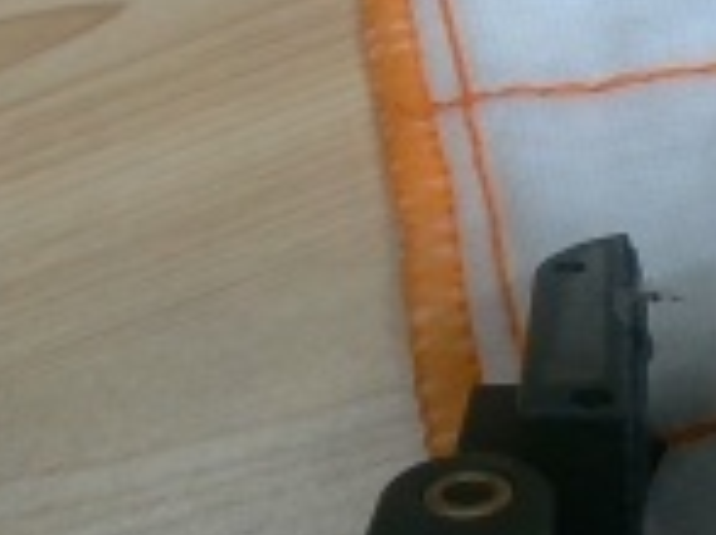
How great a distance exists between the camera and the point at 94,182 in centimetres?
13.8

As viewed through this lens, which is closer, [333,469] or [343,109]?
[333,469]

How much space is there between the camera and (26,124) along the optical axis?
145mm

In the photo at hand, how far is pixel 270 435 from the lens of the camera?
118 millimetres

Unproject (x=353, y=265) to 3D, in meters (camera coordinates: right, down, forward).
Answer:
(0.000, 0.000, 0.126)

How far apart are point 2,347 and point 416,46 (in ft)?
0.199

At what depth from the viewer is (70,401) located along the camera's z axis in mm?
125

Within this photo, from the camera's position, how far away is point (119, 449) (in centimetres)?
12.1

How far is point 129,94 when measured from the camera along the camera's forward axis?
14.4 centimetres

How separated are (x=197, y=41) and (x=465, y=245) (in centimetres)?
4.8

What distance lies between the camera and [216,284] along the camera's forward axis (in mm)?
128

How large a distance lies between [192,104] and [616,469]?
0.284ft

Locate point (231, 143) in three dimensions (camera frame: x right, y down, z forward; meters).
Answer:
(-0.015, -0.015, 0.137)

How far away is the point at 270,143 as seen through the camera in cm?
13.6

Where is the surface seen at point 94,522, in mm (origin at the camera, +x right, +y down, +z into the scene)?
(-27, 27, 118)

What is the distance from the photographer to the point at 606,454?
71 millimetres

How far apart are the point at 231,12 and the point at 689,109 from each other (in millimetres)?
62
